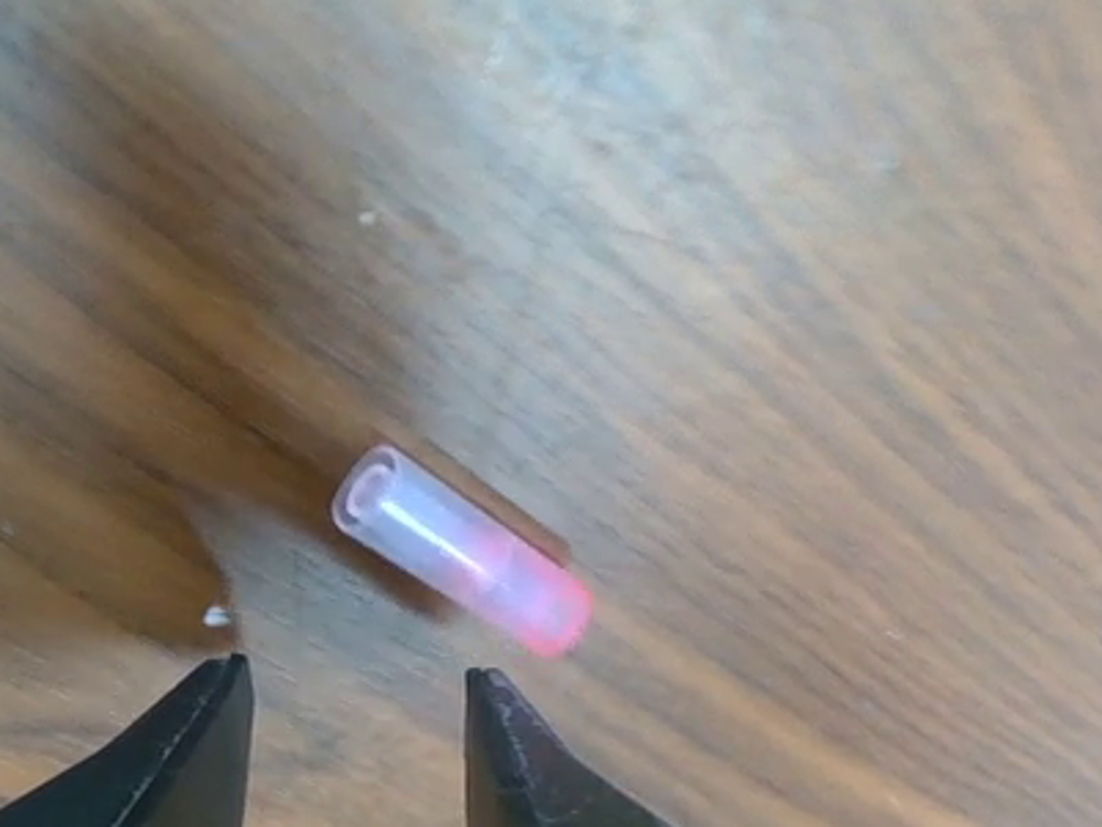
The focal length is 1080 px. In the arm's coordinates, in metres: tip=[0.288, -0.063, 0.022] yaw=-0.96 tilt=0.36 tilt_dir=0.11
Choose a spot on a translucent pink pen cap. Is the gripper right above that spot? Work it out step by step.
Translucent pink pen cap: pixel (457, 553)
Spot straight below the gripper: (341, 633)
Error right in the picture ≈ 0.015 m
Error up in the picture ≈ 0.016 m
Picture right, in the arm's axes = (cos(yaw), sin(yaw)) = (cos(-0.96), sin(-0.96)) = (0.574, -0.819)
Picture up, in the arm's axes = (-sin(yaw), cos(yaw)) = (0.819, 0.574)
Move = error right × picture right + error up × picture up = 0.015 × (0.574, -0.819) + 0.016 × (0.819, 0.574) = (0.022, -0.003) m
Goal = tip + move = (0.288, -0.063) + (0.022, -0.003) = (0.310, -0.066) m
Length of the move = √(0.022² + (-0.003)²) = 0.022 m
Lined up (within 0.02 m)? 0.022 ≥ 0.02, so no
